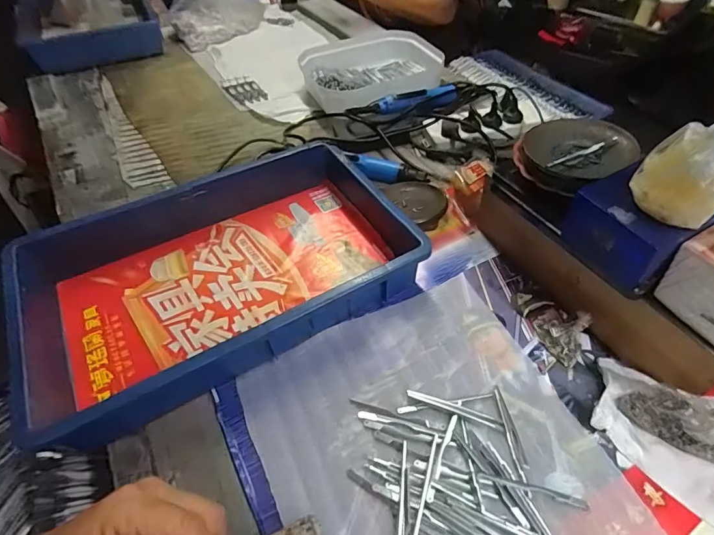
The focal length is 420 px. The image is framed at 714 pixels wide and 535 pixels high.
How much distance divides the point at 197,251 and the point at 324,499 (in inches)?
14.97

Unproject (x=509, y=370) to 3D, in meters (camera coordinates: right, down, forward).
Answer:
(0.175, 0.117, 0.462)

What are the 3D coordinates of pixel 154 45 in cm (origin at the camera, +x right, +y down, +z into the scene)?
(-48.8, -54.1, 107.6)

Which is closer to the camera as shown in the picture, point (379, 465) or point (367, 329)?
point (379, 465)

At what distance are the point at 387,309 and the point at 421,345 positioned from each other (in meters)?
0.065

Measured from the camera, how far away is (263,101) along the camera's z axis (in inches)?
36.30

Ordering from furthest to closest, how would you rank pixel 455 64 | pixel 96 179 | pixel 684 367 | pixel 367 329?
pixel 455 64, pixel 96 179, pixel 367 329, pixel 684 367

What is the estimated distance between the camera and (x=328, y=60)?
0.926 metres

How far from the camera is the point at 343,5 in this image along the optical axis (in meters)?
1.244

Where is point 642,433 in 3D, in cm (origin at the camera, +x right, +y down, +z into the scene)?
(29.1, 17.0, 40.2)

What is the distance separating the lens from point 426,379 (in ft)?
1.531

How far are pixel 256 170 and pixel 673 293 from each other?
54.8 cm

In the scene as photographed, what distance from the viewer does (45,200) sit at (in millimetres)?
1291

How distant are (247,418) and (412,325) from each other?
212 millimetres

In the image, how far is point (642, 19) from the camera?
4.388 feet

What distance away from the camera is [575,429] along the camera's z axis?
1.365ft

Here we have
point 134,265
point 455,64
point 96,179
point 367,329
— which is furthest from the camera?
point 455,64

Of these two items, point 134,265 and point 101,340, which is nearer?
point 101,340

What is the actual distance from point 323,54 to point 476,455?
0.851m

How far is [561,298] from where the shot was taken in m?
0.517

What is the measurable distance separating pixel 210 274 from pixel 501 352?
1.287ft

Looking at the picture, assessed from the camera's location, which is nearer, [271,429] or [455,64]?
[271,429]

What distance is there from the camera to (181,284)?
1.897 ft
